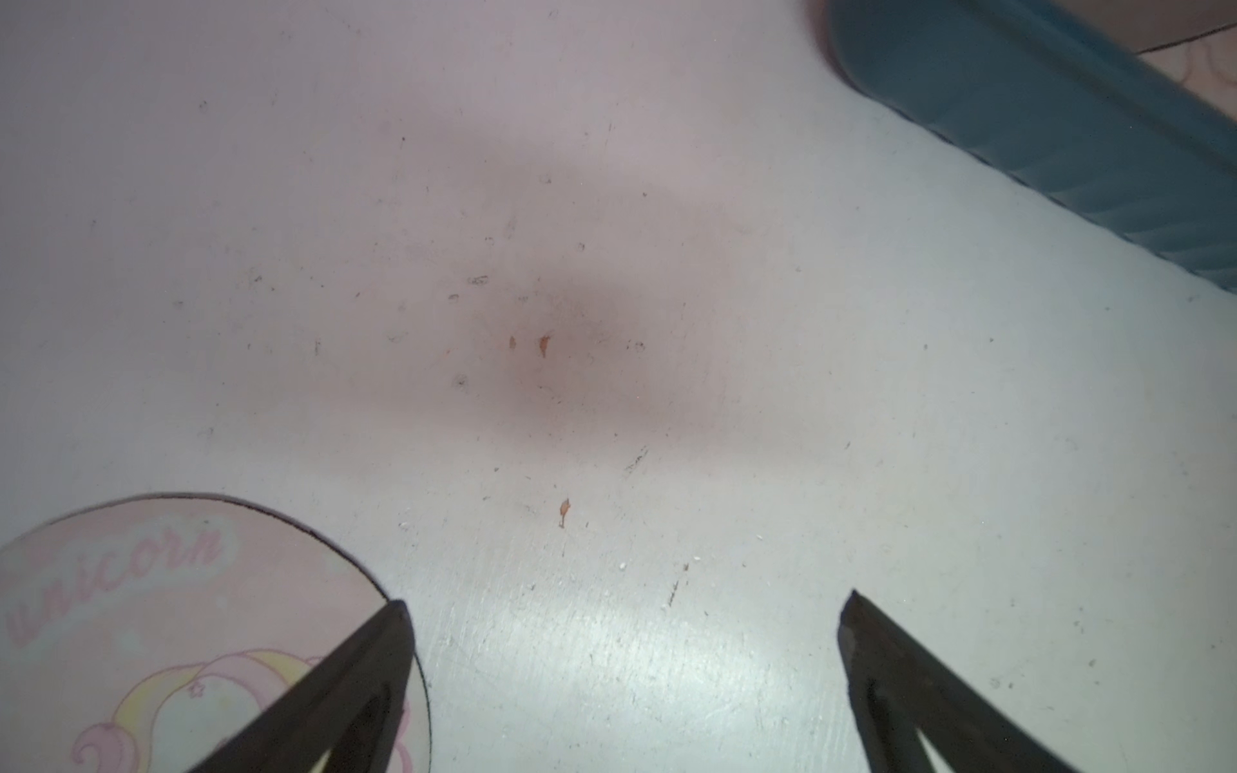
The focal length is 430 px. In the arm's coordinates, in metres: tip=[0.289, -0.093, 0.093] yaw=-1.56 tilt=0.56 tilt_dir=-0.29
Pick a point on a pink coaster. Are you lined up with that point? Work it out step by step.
Pink coaster: at (168, 603)
Going straight down, the gripper lands at: (583, 525)
Offset right in the image ≈ -0.148 m
Offset up in the image ≈ -0.020 m
Image right, in the arm's axes = (cos(yaw), sin(yaw)) = (cos(-1.56), sin(-1.56)) = (0.011, -1.000)
Image up, in the arm's axes = (-sin(yaw), cos(yaw)) = (1.000, 0.011)
Move = offset right × image right + offset up × image up = -0.148 × (0.011, -1.000) + (-0.020) × (1.000, 0.011) = (-0.022, 0.148) m
Target = tip + move = (0.289, -0.093) + (-0.022, 0.148) = (0.267, 0.055) m
Length of the move = √((-0.022)² + 0.148²) = 0.150 m
Lined up (within 0.02 m)? 0.150 ≥ 0.02, so no
